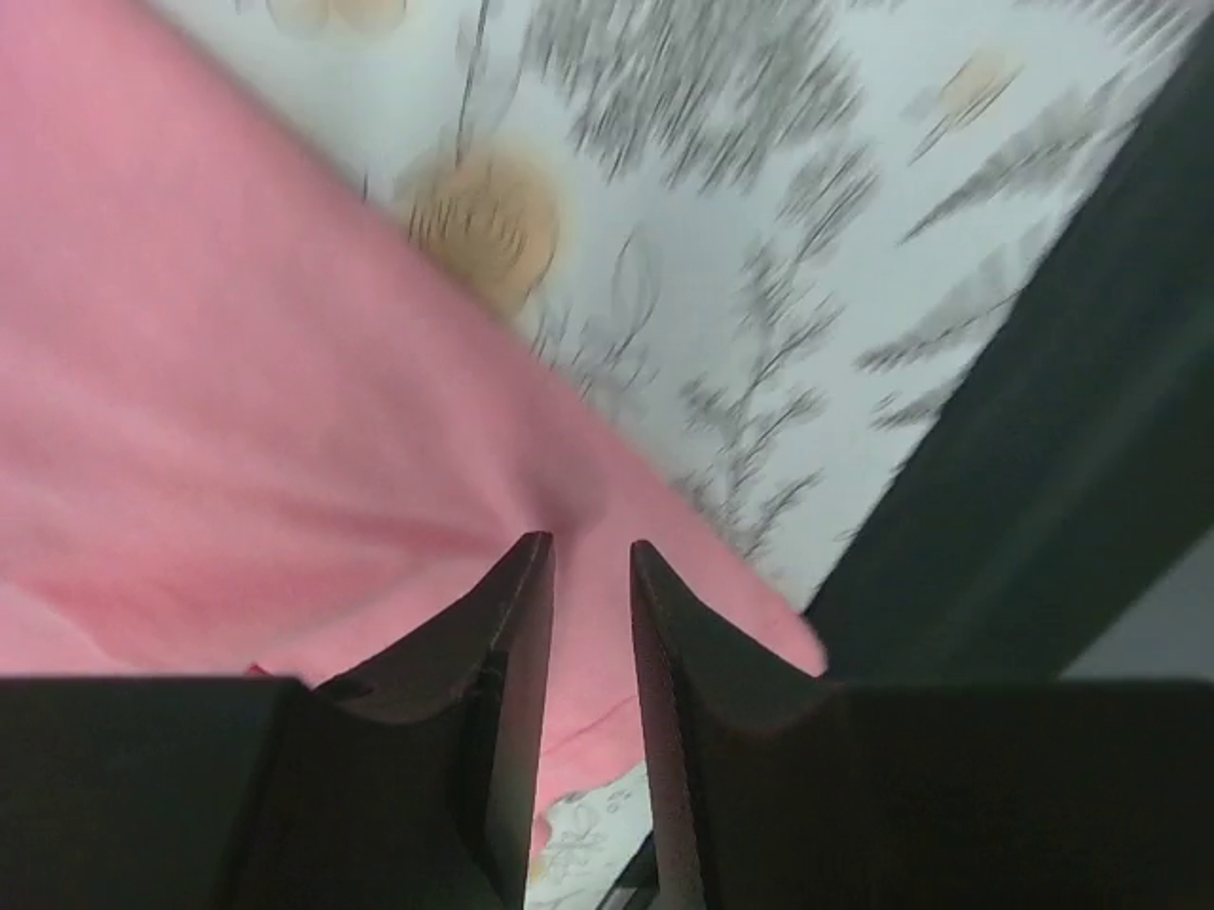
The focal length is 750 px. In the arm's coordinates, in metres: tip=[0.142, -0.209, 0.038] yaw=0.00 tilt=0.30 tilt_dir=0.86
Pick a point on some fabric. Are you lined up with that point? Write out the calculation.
Fabric: at (275, 444)
Going straight down, the gripper lands at: (570, 493)
Gap right in the picture ≈ -0.058 m
Gap up in the picture ≈ 0.019 m
Picture right, in the arm's axes = (cos(yaw), sin(yaw)) = (cos(0.00), sin(0.00)) = (1.000, 0.000)
Picture up, in the arm's axes = (-sin(yaw), cos(yaw)) = (0.000, 1.000)
Move = gap right × picture right + gap up × picture up = -0.058 × (1.000, 0.000) + 0.019 × (0.000, 1.000) = (-0.058, 0.019) m
New position = tip + move = (0.142, -0.209) + (-0.058, 0.019) = (0.084, -0.190) m
Length of the move = √((-0.058)² + 0.019²) = 0.061 m
Lined up (within 0.02 m)? 0.061 ≥ 0.02, so no
